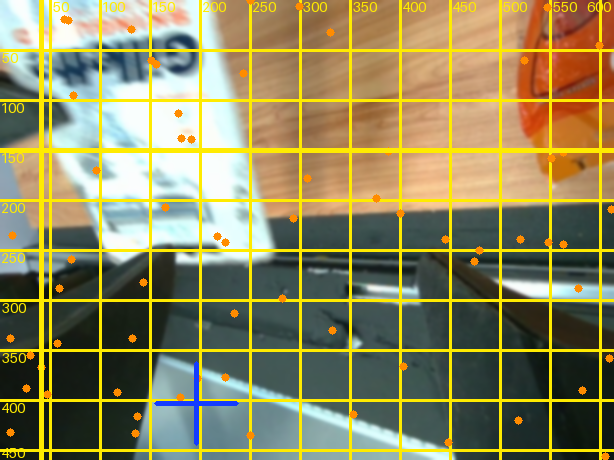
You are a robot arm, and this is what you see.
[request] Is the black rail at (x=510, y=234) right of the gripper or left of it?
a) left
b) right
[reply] b
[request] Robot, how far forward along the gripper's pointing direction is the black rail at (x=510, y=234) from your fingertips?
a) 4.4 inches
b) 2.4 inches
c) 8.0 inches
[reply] b
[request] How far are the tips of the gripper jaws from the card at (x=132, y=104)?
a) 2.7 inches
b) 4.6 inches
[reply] b
